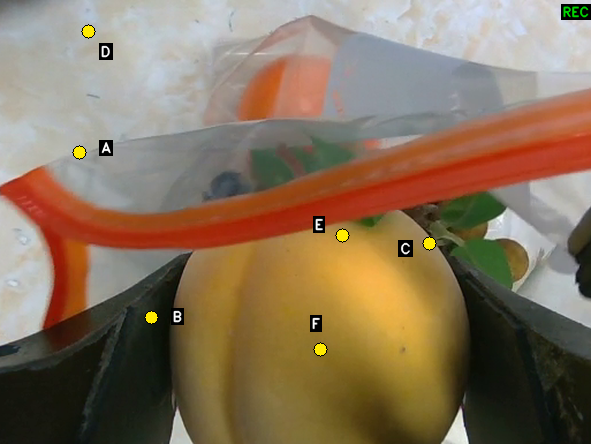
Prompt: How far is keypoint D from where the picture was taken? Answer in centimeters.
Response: 27.9

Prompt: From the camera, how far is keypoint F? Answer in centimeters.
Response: 9.0

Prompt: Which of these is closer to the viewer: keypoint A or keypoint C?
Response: keypoint C

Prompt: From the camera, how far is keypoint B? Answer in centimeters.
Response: 11.0

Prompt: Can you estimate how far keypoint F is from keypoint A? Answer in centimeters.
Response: 23.1

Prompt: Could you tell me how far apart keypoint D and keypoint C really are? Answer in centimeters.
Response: 26.3

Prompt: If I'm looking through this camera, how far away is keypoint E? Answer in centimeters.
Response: 9.9

